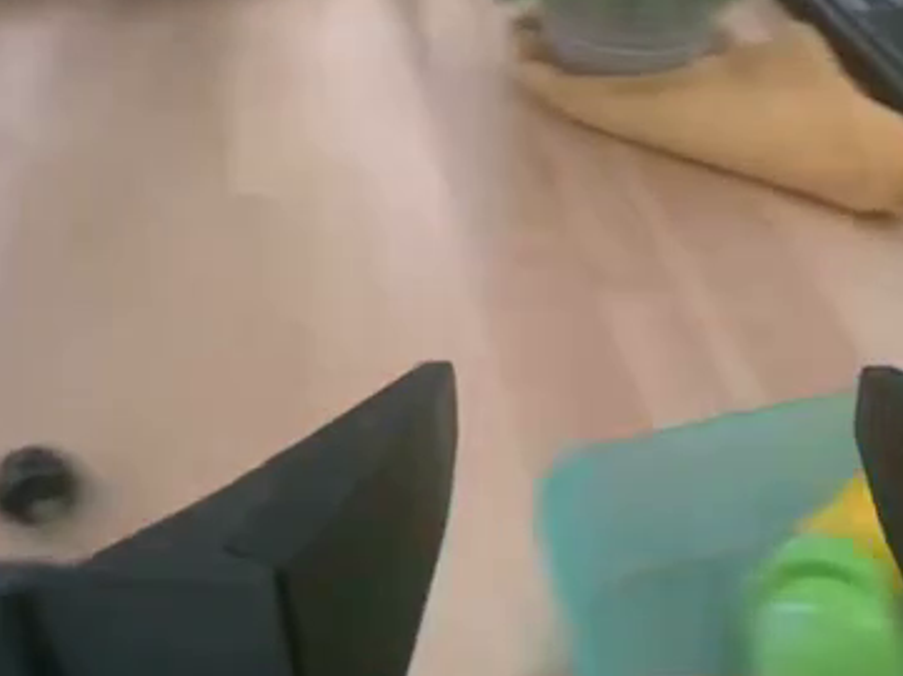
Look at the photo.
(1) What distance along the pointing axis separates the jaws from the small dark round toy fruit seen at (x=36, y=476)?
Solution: 116 millimetres from the fingertips.
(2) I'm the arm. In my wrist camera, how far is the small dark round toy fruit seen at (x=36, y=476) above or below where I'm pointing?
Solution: Roughly 89 millimetres down.
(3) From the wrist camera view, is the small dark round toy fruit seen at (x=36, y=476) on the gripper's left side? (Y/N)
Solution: Y
